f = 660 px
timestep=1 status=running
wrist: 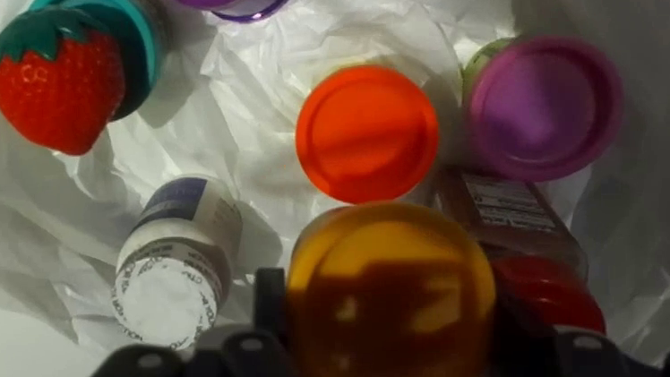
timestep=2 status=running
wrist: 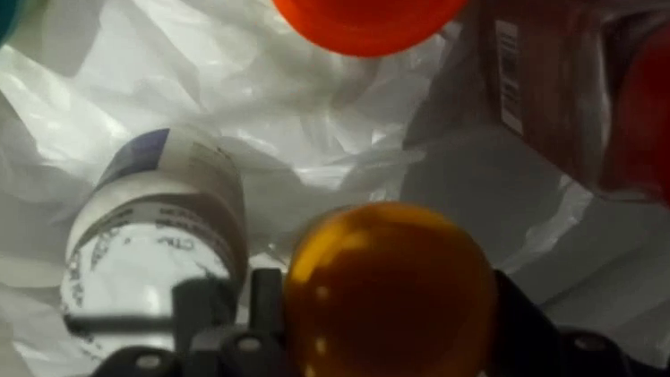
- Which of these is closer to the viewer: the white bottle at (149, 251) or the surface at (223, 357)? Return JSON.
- {"value": "surface at (223, 357)"}
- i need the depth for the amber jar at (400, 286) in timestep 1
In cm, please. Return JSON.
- {"value_cm": 14.6}
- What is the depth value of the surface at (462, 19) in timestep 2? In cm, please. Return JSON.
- {"value_cm": 21.1}
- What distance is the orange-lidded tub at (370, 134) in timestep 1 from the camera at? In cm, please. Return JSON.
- {"value_cm": 24.4}
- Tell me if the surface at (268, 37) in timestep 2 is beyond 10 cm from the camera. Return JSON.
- {"value": true}
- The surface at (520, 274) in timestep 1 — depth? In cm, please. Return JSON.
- {"value_cm": 20.7}
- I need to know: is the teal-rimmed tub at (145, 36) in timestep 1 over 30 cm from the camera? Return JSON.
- {"value": false}
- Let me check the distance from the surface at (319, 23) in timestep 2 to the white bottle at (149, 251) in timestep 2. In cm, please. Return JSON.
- {"value_cm": 6.5}
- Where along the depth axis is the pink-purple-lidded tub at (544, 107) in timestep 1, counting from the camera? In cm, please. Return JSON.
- {"value_cm": 24.3}
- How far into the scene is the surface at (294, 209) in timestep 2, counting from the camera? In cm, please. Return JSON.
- {"value_cm": 21.6}
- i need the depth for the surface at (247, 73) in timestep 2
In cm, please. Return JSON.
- {"value_cm": 20.4}
